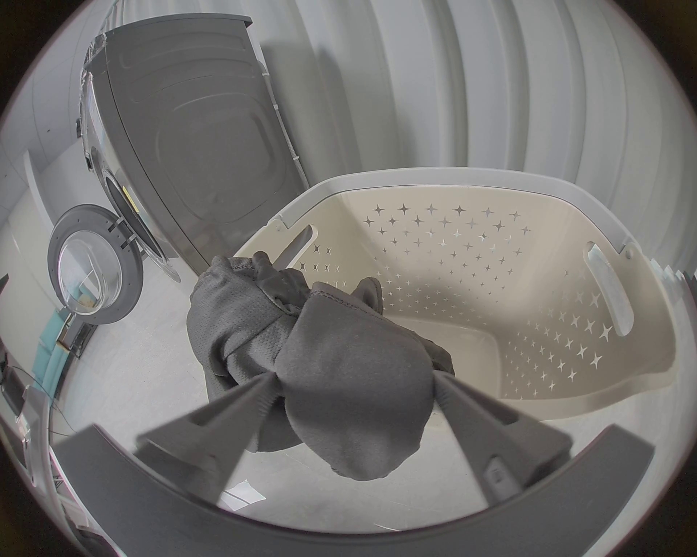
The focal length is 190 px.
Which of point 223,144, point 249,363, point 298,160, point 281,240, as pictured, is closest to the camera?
point 249,363

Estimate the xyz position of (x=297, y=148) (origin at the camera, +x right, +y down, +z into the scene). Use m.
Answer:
(-0.154, -0.383, 0.482)

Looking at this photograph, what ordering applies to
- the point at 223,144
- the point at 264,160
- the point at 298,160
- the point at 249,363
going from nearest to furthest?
the point at 249,363 → the point at 223,144 → the point at 264,160 → the point at 298,160

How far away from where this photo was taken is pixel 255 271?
128 mm

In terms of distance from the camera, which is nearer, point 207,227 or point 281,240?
point 281,240

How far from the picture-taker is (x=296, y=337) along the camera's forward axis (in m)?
0.09

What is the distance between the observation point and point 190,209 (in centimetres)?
25.8

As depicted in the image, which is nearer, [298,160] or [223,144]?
[223,144]

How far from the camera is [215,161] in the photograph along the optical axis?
0.28 meters

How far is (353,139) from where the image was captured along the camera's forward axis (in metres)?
0.49

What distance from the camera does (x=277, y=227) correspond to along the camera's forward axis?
0.22 metres

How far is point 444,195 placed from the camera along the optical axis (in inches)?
9.24

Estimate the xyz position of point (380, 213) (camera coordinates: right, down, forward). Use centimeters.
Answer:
(5.0, -10.3, 29.4)

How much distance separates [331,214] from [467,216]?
0.21 metres

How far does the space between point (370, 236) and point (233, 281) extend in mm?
259

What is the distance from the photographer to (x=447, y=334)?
1.345 feet

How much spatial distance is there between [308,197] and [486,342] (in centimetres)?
47.0

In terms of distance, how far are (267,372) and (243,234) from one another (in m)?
0.36

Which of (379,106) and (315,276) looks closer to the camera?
(315,276)

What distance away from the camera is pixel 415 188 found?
24.5cm

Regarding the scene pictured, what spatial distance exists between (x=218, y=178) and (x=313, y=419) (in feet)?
1.36

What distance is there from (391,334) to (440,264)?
25.2cm

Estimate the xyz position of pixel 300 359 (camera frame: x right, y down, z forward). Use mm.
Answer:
(-25, 42, 90)
